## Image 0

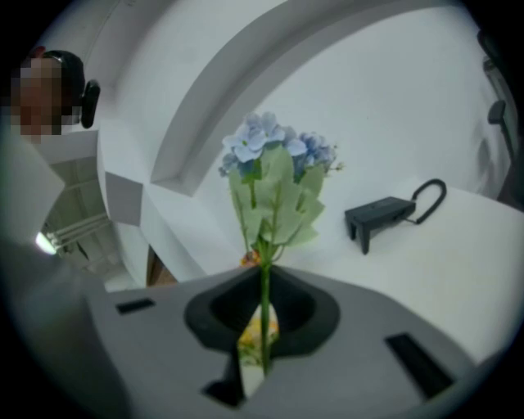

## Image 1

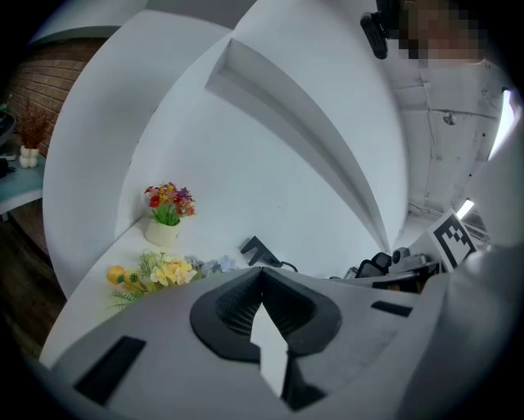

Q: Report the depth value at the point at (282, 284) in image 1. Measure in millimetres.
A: around 85mm
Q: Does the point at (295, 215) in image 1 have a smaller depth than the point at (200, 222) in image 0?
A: no
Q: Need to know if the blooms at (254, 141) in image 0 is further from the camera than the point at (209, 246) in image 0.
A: no
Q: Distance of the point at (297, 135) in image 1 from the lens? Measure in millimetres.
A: around 569mm
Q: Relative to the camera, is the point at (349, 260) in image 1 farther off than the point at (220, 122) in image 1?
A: yes
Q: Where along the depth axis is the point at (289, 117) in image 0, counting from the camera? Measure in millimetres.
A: around 356mm
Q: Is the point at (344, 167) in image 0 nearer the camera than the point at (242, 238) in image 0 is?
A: yes
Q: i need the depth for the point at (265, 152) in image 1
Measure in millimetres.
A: around 529mm
